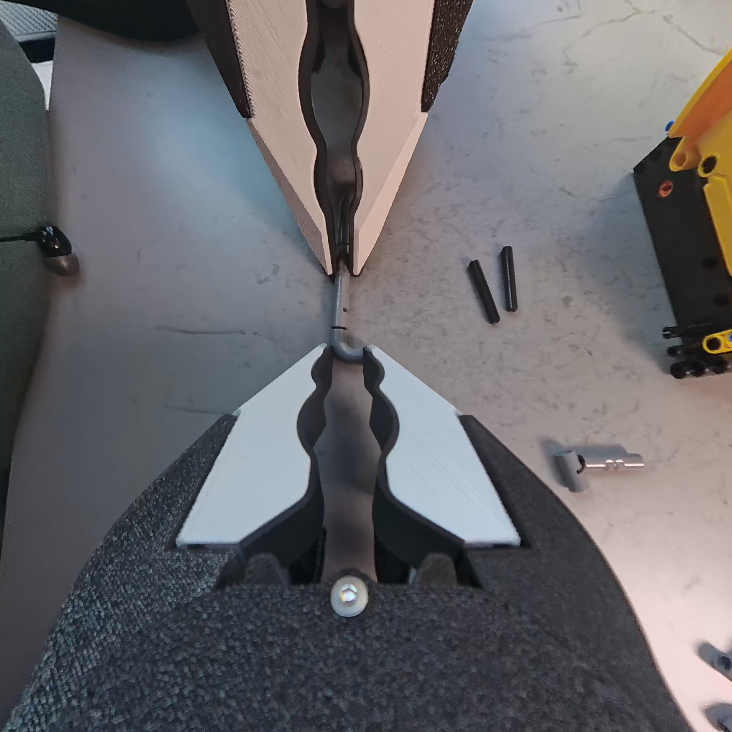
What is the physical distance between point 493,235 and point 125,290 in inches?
7.10

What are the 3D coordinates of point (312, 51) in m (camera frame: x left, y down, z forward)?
(0.018, -0.106, 0.117)

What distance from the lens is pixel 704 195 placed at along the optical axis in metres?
0.14

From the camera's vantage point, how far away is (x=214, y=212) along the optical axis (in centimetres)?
16.8

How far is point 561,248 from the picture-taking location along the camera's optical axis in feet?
0.55

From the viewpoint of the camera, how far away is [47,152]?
6.71 inches

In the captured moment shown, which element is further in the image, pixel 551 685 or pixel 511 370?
pixel 511 370

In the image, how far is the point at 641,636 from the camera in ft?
0.17

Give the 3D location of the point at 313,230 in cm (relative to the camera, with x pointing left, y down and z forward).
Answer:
(2.3, -5.7, 14.3)

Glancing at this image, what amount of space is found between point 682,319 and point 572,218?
0.218ft

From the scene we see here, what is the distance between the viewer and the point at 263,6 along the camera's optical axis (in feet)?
0.34

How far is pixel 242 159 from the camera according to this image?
0.17 m

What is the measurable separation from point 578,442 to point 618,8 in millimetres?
230

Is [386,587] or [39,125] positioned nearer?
[386,587]

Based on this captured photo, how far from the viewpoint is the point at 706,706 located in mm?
133

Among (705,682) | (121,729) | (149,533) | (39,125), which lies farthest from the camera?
(39,125)

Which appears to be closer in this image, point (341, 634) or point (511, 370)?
point (341, 634)

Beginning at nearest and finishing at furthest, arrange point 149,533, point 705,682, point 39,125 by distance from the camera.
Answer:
point 149,533 → point 705,682 → point 39,125

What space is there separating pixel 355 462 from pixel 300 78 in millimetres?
144

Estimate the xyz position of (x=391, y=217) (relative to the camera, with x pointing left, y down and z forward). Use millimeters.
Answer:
(-12, -73, 170)

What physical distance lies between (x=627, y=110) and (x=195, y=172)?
0.727ft

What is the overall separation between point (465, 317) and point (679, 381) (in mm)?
98

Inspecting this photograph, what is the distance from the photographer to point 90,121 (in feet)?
0.58
